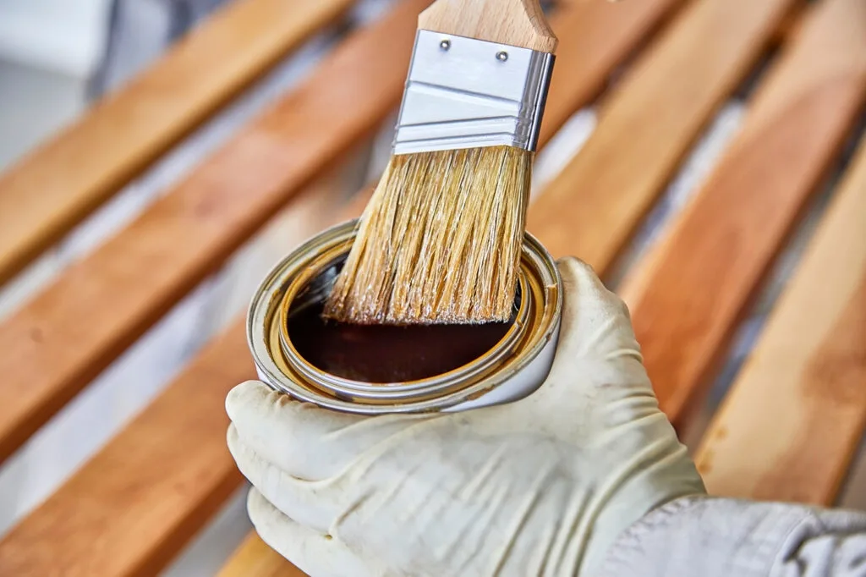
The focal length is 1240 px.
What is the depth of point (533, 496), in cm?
36.8
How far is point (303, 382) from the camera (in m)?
0.367
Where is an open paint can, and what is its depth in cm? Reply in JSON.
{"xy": [397, 348], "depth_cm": 40.5}
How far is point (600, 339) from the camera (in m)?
0.393
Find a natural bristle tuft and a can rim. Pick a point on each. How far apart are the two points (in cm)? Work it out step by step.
Natural bristle tuft: at (439, 240), depth ≈ 39.3 cm
Can rim: at (410, 392), depth ≈ 35.5 cm
Offset across the image ≈ 4.6 cm
Depth offset = 39.3 − 35.5 = 3.8 cm
Distance = √(offset across the image² + depth offset²) = √(4.6² + 3.8²) = 6.0 cm
